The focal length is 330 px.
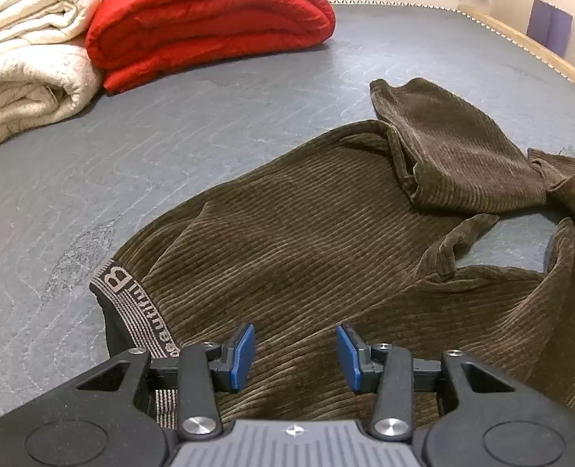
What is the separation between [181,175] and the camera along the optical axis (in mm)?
405

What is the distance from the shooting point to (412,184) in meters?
0.339

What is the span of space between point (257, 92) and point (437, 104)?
1.000ft

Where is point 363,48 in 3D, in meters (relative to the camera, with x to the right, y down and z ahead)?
(0.177, -0.450, 0.683)

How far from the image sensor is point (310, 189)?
0.354 metres

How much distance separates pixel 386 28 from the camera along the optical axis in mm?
808

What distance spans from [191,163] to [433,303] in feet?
1.114

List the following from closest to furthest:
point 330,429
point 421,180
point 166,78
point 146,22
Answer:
point 330,429
point 421,180
point 146,22
point 166,78

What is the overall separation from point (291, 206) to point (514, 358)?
0.258 m

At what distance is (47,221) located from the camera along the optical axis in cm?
37.3

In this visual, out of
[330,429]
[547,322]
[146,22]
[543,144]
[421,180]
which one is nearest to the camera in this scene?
[330,429]

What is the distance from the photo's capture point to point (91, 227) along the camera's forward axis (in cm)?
35.8

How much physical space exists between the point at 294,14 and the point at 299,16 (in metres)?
0.012

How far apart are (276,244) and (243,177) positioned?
0.110m

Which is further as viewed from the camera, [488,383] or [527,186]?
[527,186]

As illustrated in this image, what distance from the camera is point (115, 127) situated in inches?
20.18

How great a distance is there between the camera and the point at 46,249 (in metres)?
0.341

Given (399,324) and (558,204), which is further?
(558,204)

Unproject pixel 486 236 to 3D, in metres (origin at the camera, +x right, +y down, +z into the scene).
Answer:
(0.219, 0.001, 0.314)

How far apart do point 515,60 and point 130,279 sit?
110.9 cm

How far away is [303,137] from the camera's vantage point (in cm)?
44.1

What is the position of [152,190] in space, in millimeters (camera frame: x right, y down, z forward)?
(-172, -56, 392)

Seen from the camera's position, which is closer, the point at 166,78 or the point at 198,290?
the point at 198,290
